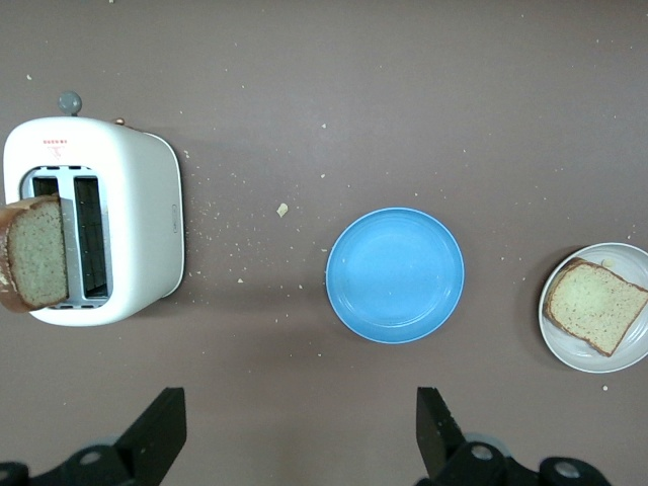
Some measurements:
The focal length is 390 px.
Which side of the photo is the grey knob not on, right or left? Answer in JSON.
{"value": "right"}

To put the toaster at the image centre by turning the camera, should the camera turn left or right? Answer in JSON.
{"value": "left"}

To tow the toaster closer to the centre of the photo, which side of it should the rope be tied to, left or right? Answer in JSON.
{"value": "right"}

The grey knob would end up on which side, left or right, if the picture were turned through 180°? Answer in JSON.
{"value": "right"}

